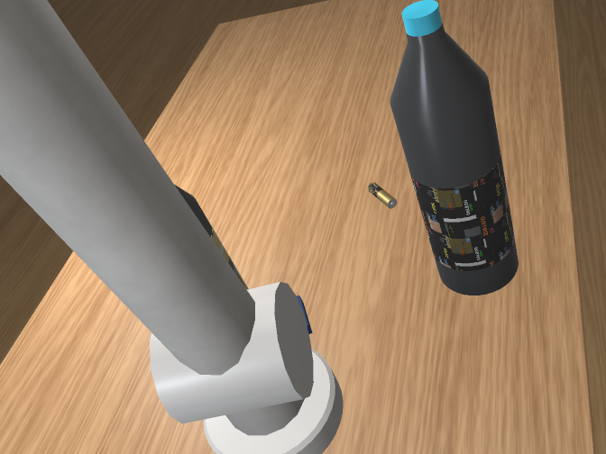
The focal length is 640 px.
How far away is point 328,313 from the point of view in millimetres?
737

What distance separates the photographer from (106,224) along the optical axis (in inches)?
15.82

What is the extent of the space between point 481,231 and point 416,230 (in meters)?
0.17

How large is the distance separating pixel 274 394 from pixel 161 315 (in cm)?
13.0

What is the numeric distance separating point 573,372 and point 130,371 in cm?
49.5

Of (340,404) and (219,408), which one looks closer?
(219,408)

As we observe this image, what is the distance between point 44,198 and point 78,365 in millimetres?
488

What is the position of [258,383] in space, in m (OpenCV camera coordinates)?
(-0.037, 0.129, 0.535)

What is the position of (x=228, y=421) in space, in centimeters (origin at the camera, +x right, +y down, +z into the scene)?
(-7.2, 19.0, 63.2)

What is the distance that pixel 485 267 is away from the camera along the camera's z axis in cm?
65.5

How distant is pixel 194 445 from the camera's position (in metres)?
0.67

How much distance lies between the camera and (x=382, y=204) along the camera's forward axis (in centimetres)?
84.2

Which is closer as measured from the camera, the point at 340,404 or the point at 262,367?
the point at 262,367

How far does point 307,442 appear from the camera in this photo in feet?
1.93

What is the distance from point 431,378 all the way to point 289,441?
0.15 metres

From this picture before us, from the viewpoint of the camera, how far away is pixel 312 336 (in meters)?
0.72

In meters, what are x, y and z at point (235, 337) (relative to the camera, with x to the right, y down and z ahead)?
(-0.054, 0.088, 0.518)

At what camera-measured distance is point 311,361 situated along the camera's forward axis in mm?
610

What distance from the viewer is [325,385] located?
623mm

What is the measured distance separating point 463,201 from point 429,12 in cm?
17.8
